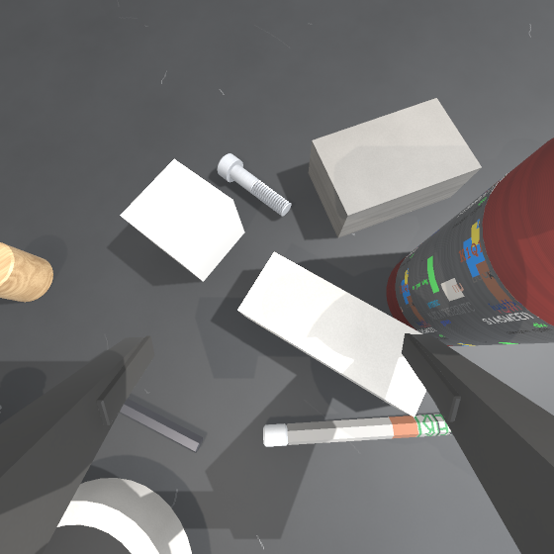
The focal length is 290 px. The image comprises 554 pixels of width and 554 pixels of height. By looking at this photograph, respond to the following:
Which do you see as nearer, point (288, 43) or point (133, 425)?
point (133, 425)

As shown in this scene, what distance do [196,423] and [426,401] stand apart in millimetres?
124

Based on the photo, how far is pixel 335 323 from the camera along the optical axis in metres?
0.137

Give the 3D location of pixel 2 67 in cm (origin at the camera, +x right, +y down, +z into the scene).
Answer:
(-21.5, -16.4, 22.5)

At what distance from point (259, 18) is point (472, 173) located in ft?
0.670

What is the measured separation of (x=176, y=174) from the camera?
0.485 feet

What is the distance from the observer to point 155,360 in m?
0.164

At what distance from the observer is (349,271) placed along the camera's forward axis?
0.568 feet

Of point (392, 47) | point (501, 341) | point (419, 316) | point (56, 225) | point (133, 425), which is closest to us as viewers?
point (501, 341)

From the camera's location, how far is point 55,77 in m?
0.220

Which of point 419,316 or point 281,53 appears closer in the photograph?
point 419,316

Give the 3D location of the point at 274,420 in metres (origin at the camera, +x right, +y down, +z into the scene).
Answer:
(-0.001, 0.077, 0.154)

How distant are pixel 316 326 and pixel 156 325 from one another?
0.095 metres

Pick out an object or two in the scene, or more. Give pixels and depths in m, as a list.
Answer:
- bottle (487, 266): 0.084 m
- bolt (249, 182): 0.177 m
- block (335, 330): 0.136 m
- cylinder (23, 274): 0.158 m
- pencil (355, 429): 0.143 m
- cube (187, 219): 0.141 m

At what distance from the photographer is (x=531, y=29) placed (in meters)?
0.215

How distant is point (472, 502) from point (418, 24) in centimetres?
31.5

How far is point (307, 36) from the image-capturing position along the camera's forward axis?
0.221 metres

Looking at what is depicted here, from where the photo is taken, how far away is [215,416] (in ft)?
0.510
